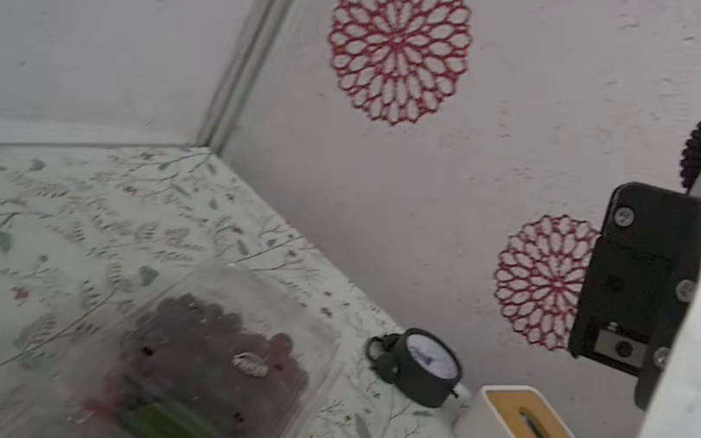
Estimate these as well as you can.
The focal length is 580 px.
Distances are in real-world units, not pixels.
The segment joining the spot at (432, 323) and the spot at (337, 188) has a length of 23.3 cm.
The straight-line distance between the spot at (107, 337) and the spot at (323, 102) is 48.5 cm.
Measured from the camera, the spot at (216, 435) is 35.3 cm away.
The spot at (337, 188) is at a depth of 88.1 cm.
The front-to-back separation from the spot at (107, 337) back to the spot at (323, 102) is 38.8 cm.
Looking through the camera, the spot at (380, 65) is about 83.0 cm away.
distance from the spot at (216, 435) to the spot at (135, 95) is roughly 54.1 cm
